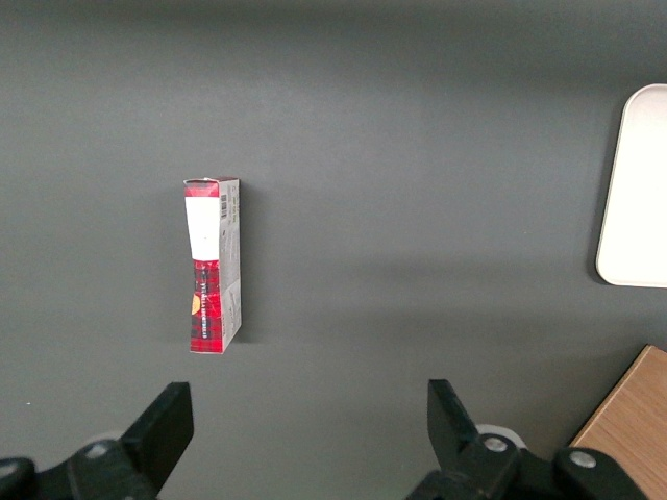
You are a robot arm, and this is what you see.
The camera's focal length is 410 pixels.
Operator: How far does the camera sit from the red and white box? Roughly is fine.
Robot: It's roughly 0.43 metres from the lens.
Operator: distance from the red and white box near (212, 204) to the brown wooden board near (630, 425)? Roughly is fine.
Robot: About 0.61 metres, straight-line.
